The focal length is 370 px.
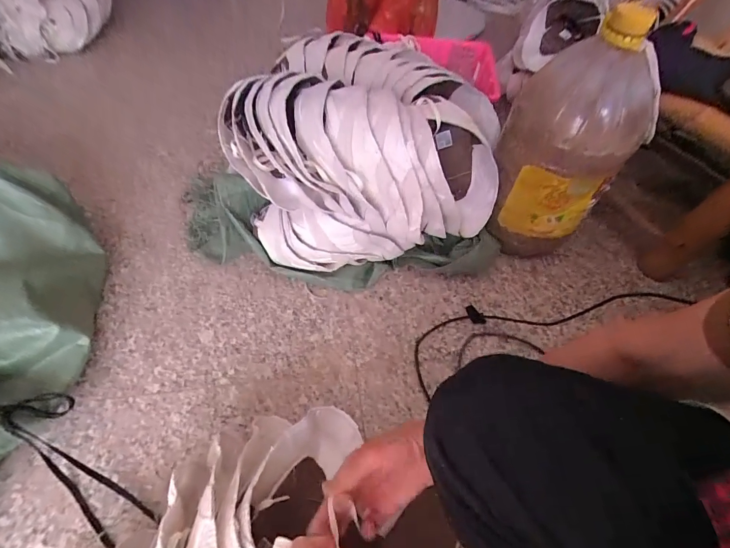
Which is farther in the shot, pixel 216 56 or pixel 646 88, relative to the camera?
pixel 216 56

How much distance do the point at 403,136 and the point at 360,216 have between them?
14.4 cm

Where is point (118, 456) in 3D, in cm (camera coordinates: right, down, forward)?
(-33.8, 25.0, 50.1)

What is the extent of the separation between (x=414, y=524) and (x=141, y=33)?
4.862ft

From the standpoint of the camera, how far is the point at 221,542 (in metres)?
0.344

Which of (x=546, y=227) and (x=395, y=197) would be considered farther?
(x=546, y=227)

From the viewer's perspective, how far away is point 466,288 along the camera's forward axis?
70.0cm

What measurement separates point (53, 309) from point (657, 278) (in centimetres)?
105.6

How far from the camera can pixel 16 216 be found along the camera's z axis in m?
0.543

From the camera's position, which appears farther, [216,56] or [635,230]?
[216,56]

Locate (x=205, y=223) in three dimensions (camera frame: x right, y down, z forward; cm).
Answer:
(-31.5, -10.0, 72.4)

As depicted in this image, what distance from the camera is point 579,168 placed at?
1.881 feet

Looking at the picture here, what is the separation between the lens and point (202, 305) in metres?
0.640

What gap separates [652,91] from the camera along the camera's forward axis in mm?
513

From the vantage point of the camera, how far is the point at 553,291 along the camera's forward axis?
0.709 meters

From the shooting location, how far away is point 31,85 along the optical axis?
3.206 ft

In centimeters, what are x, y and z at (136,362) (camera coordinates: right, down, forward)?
(-36.0, 13.9, 57.7)

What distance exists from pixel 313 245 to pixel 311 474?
0.343 meters

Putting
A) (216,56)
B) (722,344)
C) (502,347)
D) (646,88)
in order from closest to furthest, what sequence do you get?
(722,344) < (646,88) < (502,347) < (216,56)

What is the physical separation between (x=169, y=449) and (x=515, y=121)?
2.381 feet

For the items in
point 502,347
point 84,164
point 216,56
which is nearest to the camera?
point 502,347

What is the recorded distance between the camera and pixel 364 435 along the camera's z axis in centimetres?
53.6

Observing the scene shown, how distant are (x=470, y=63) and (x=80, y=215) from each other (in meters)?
1.146
